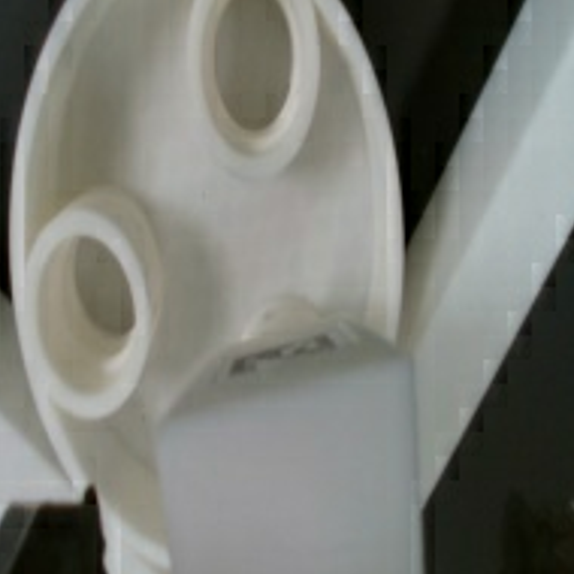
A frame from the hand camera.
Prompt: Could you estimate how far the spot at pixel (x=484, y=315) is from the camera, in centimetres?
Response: 12.8 centimetres

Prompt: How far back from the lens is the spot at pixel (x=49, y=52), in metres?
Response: 0.110 metres

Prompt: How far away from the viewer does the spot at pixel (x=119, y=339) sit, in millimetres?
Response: 143 millimetres

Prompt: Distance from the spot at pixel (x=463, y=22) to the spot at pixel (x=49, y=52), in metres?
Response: 0.114 metres

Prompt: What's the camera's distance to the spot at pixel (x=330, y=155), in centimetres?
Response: 14.0 centimetres

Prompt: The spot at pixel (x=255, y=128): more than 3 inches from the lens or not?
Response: Yep

